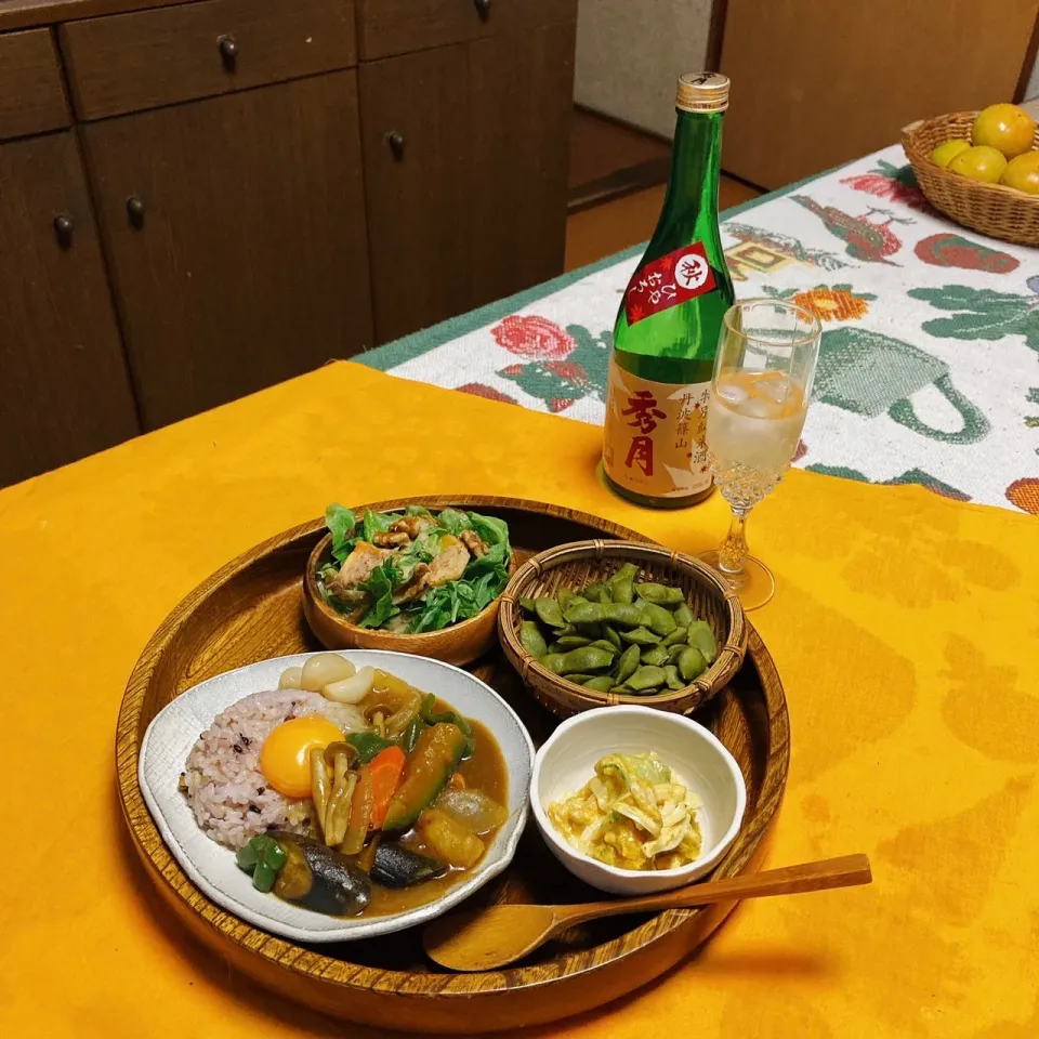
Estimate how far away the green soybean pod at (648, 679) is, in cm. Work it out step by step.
Edges: (626, 680), (667, 680)
Physical size ~ 3.2 cm
Size in pixels = 667 - 626 = 41 px
Focal length ~ 950 px
Distance from the camera = focal length * physical size / size in pixels = 950 * 3.2 / 41 = 74.1 cm
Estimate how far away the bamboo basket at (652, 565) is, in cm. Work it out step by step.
Edges: (497, 627), (748, 627)
Physical size ~ 22.1 cm
Size in pixels = 748 - 497 = 251 px
Distance from the camera = focal length * physical size / size in pixels = 950 * 22.1 / 251 = 83.6 cm
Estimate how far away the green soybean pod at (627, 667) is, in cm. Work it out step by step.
Edges: (637, 644), (618, 685)
Physical size ~ 3.7 cm
Size in pixels = sqrt((637 - 618)**2 + (685 - 644)**2) = 45 px
Distance from the camera = focal length * physical size / size in pixels = 950 * 3.7 / 45 = 78.1 cm
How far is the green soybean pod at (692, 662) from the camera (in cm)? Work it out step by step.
Edges: (688, 646), (688, 682)
Physical size ~ 2.9 cm
Size in pixels = 682 - 646 = 36 px
Distance from the camera = focal length * physical size / size in pixels = 950 * 2.9 / 36 = 76.5 cm
